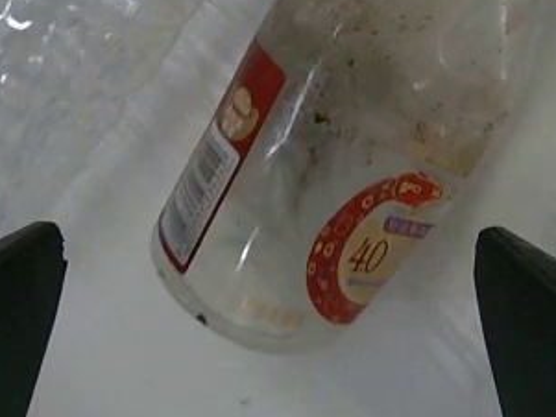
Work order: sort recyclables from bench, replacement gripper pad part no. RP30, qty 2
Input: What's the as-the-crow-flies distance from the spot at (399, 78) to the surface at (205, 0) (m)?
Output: 0.076 m
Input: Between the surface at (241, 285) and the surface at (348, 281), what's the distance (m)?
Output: 0.025 m
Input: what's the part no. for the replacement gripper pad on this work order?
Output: RP30
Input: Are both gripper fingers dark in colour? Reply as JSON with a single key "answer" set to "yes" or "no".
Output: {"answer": "yes"}
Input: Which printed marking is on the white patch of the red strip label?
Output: a barcode
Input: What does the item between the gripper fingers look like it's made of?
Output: It looks like clear glass or plastic.
